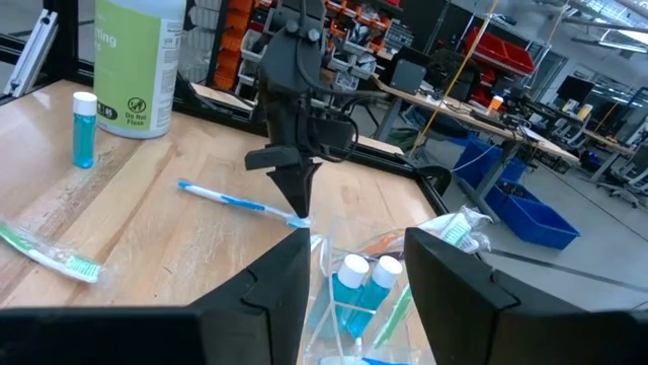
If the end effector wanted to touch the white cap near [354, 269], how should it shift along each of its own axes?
Right by 0.5 inches, then down by 4.2 inches, then forward by 5.3 inches.

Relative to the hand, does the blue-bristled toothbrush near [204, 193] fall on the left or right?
left

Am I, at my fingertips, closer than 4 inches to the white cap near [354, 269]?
No.

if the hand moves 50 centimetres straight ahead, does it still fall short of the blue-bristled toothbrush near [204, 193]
No.

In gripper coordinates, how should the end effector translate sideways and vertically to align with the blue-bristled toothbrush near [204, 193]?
Left by 6.9 inches, then down by 4.4 inches.

